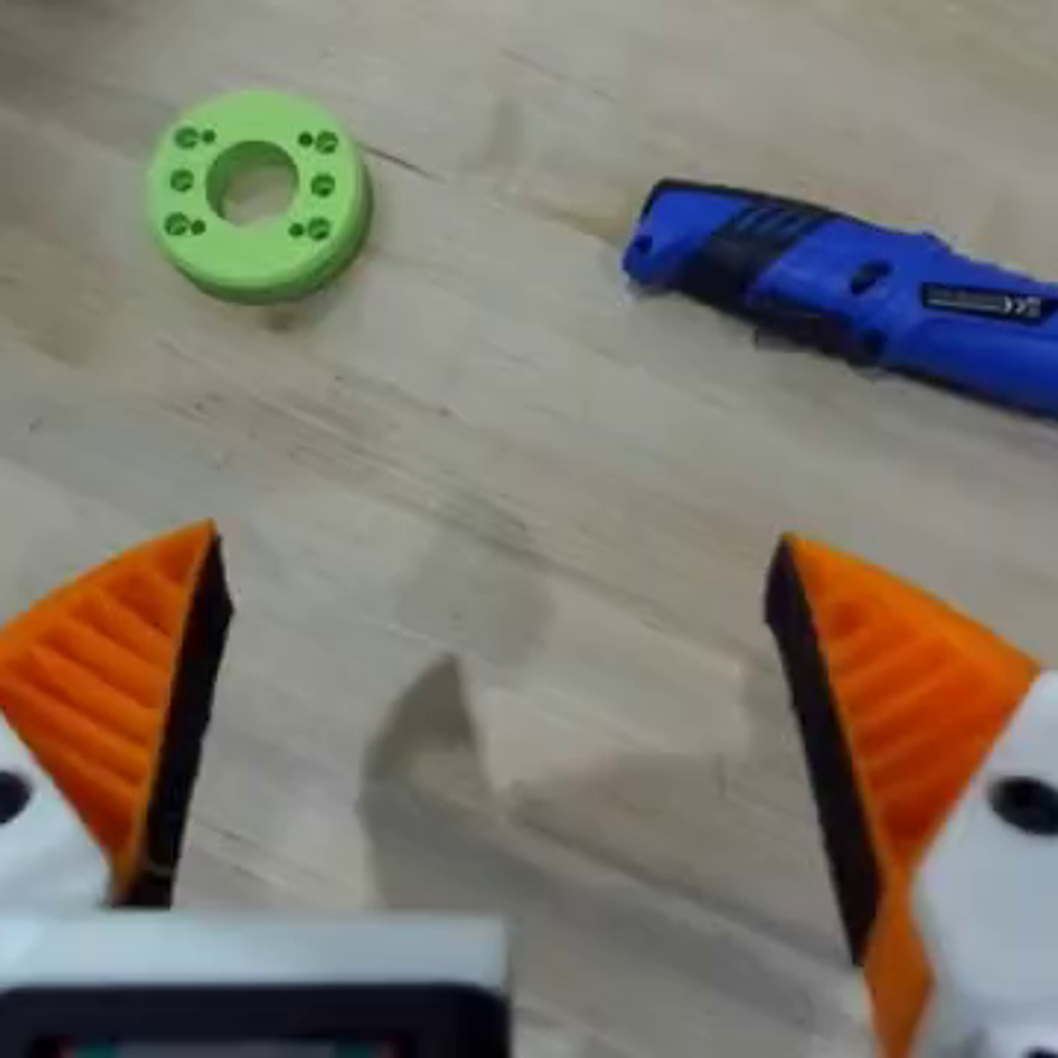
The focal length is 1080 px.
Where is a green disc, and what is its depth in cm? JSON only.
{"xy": [271, 260], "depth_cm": 42.6}
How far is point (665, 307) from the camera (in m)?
0.439
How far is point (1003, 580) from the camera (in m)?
0.412
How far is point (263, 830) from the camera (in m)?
0.401
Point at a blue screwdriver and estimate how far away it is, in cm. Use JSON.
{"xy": [865, 292], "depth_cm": 39.6}
